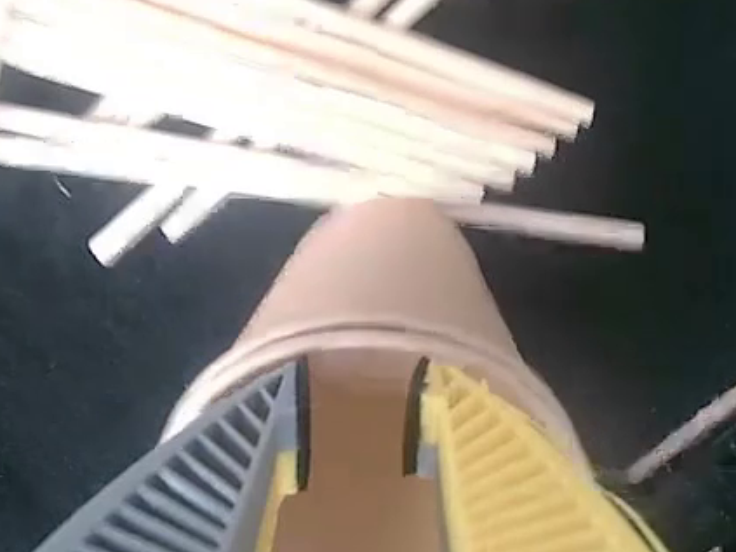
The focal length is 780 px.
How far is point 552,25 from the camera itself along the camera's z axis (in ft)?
0.662

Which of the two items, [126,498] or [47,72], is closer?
[126,498]

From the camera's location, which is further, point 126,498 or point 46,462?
point 46,462

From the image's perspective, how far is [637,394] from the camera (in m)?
0.240

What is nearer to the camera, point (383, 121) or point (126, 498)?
point (126, 498)

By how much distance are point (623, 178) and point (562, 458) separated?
5.06 inches

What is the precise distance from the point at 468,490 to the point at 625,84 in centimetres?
14.2

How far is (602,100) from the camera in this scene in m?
0.209

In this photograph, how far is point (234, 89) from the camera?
210 mm

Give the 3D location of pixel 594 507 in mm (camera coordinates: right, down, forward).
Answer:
(28, 28, 95)

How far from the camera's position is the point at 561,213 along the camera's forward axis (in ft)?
0.724

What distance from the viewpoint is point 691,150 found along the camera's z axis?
0.697 feet

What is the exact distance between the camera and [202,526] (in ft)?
0.313

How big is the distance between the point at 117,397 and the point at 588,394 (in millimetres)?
146

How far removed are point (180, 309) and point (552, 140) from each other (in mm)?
118

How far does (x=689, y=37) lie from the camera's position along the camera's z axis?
20.2 cm

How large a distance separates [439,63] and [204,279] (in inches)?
3.57

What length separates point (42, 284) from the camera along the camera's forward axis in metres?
0.234

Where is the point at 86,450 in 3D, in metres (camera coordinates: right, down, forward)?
(-0.089, 0.055, 0.253)

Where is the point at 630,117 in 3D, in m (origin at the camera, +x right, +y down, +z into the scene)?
(0.071, -0.043, 0.210)

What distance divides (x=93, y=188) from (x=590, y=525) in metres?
0.174
